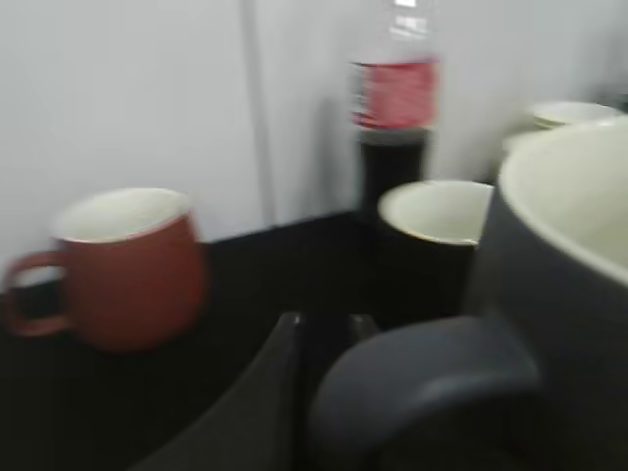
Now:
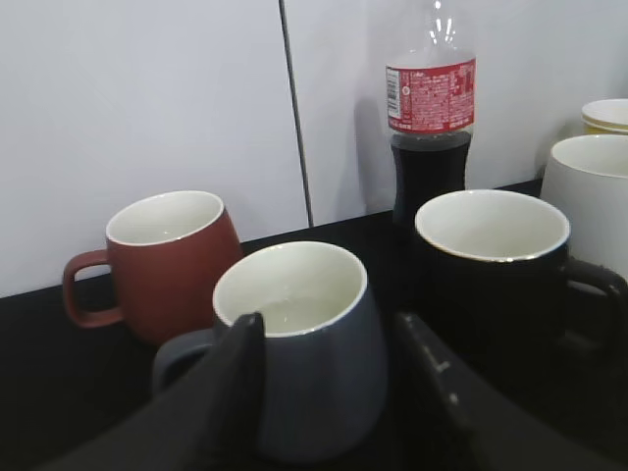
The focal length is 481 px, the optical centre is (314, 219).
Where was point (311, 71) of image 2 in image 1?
[273, 65]
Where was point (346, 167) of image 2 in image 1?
[308, 165]
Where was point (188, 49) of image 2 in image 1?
[144, 37]
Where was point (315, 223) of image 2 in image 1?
[277, 222]
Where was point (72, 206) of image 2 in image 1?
[11, 205]
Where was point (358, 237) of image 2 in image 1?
[321, 236]
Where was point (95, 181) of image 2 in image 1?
[38, 177]
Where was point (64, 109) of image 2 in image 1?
[4, 97]
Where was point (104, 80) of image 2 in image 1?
[50, 68]
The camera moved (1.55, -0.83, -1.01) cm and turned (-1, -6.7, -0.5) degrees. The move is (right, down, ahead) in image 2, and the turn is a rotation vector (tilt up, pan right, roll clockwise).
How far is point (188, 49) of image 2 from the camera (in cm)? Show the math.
In image 1: (144, 37)
Lens distortion: small
With the camera's turn undone = (144, 37) rotated by (1, 6.7, 0.5) degrees = (206, 32)
Parallax in x = 206 - 188 = 18 px
Pixels from centre = 206 - 314 = -108 px
Depth = (focal length * move right - pixels from centre * move ahead) / parallax = (481 * 1.55 - (-108) * (-1.01)) / 18 = (745.55 - 109.08) / 18 = 636.47 / 18 = 35.4 cm
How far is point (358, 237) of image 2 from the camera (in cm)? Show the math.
In image 1: (321, 236)
Lens distortion: small
With the camera's turn undone = (321, 236) rotated by (1, 6.7, 0.5) degrees = (377, 228)
Parallax in x = 377 - 358 = 19 px
Pixels from centre = 377 - 314 = 63 px
Depth = (focal length * move right - pixels from centre * move ahead) / parallax = (481 * 1.55 - 63 * (-1.01)) / 19 = (745.55 - (-63.63)) / 19 = 809.18 / 19 = 42.6 cm
